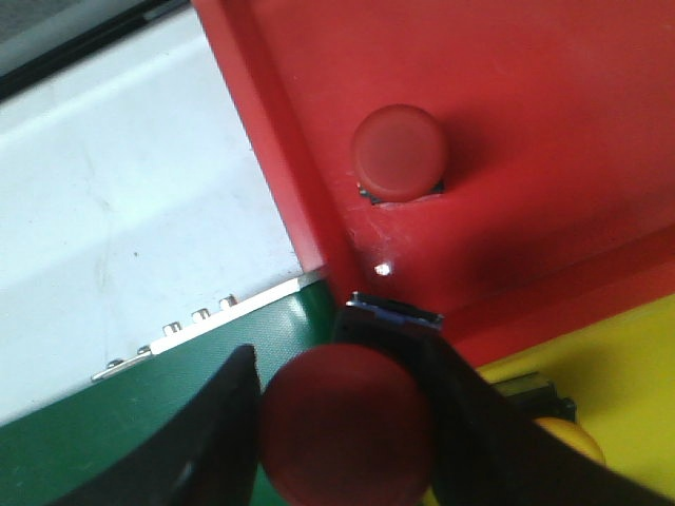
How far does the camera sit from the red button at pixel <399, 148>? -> about 8.0in
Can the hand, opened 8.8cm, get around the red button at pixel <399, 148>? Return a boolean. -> true
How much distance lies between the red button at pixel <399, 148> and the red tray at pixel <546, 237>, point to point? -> about 4.2in
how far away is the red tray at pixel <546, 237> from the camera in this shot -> about 10.3in
